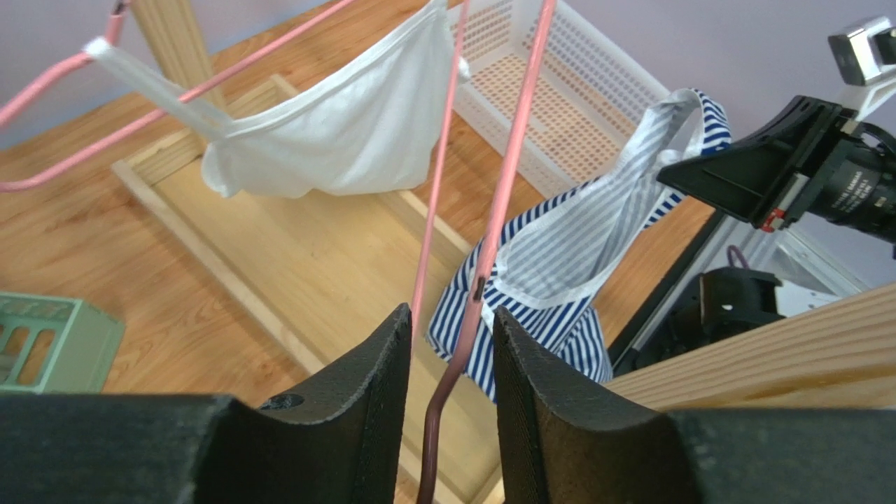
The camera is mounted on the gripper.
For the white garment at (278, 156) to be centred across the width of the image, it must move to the right.
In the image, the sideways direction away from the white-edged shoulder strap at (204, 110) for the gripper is right.
